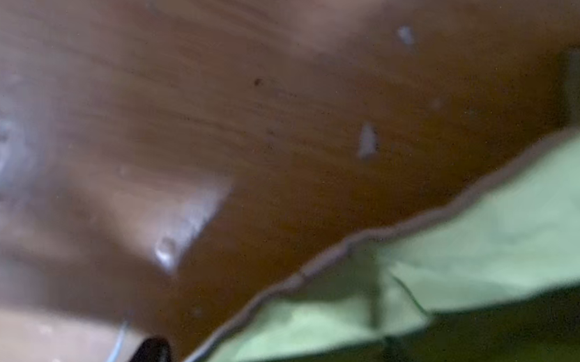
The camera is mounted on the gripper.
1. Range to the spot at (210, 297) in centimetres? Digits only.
10.7
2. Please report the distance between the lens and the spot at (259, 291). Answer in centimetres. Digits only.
10.9
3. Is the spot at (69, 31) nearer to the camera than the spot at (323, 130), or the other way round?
spot at (69, 31)
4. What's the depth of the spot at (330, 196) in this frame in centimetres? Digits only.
10.0
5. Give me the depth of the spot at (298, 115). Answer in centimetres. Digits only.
8.8
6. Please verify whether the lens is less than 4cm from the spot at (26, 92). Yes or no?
No
